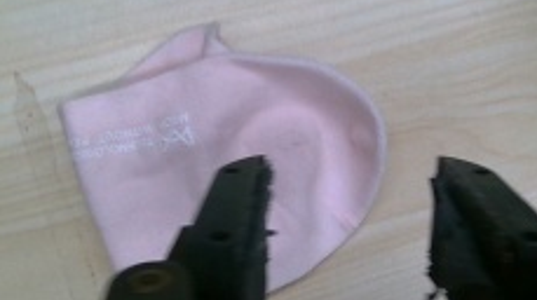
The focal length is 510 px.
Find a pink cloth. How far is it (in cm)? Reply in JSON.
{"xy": [212, 106], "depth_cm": 16.5}
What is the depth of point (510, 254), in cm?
7.6
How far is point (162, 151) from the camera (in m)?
0.166
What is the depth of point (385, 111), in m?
0.189
